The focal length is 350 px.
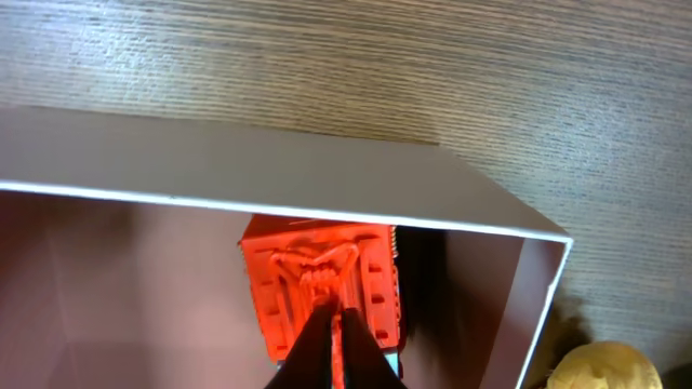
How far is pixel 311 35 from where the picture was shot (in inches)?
5.76

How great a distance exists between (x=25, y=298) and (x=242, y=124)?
0.424 feet

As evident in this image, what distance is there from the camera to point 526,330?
0.09m

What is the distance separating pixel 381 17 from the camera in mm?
145

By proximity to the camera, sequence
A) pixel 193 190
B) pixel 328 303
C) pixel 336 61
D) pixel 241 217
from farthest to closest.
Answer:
pixel 241 217
pixel 336 61
pixel 328 303
pixel 193 190

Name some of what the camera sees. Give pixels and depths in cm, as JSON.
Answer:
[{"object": "container", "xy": [271, 174], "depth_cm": 9.2}]

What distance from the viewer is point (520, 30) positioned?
5.85 inches

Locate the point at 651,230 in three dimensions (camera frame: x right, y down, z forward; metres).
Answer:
(0.163, 0.020, 0.183)

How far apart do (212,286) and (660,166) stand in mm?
234

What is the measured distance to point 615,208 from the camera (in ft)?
0.58

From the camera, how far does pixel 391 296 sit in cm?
11.0

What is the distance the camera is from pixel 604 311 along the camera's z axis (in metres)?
0.20

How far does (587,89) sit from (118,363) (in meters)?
0.28

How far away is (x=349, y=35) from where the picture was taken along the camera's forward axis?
0.15 meters

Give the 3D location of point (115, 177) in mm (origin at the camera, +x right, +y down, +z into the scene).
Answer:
(-50, -3, 76)

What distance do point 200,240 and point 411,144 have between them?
0.11 m

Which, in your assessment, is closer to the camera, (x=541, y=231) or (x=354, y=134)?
(x=541, y=231)

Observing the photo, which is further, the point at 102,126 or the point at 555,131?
the point at 555,131
